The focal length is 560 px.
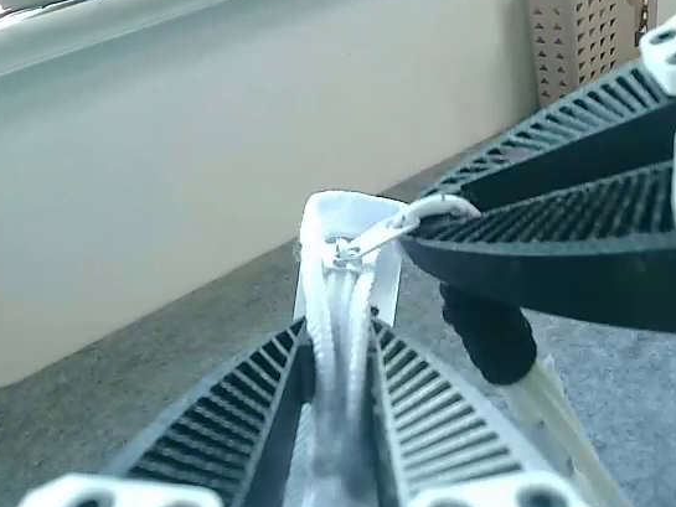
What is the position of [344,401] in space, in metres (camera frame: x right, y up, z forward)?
(0.001, -0.033, 0.127)

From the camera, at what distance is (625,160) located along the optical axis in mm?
145

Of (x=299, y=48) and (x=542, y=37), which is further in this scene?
(x=542, y=37)

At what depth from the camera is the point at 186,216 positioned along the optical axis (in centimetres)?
54.1

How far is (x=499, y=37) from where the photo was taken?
2.238 ft

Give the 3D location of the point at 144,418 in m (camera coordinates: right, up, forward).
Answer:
(-0.143, -0.122, 0.420)

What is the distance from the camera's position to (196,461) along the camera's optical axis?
90mm

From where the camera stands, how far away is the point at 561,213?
0.454ft

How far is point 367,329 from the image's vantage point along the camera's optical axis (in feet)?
0.438

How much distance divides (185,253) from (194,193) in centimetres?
6.1

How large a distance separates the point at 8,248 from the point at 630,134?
48.1 cm

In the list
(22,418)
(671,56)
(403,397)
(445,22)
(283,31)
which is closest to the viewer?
(403,397)

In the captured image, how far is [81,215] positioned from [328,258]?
1.346 ft

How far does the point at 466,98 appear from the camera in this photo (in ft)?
2.258

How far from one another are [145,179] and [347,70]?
0.235m

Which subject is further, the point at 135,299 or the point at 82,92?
the point at 135,299

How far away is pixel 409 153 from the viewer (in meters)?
0.669

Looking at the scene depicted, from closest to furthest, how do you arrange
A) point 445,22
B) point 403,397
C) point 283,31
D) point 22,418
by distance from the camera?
point 403,397 < point 22,418 < point 283,31 < point 445,22

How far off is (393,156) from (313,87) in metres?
0.140

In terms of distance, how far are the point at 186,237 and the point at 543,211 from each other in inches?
17.80

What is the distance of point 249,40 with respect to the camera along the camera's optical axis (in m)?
0.517

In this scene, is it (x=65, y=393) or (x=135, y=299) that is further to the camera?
(x=135, y=299)

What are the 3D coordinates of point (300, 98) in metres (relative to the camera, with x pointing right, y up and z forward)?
(-0.038, 0.157, 0.564)
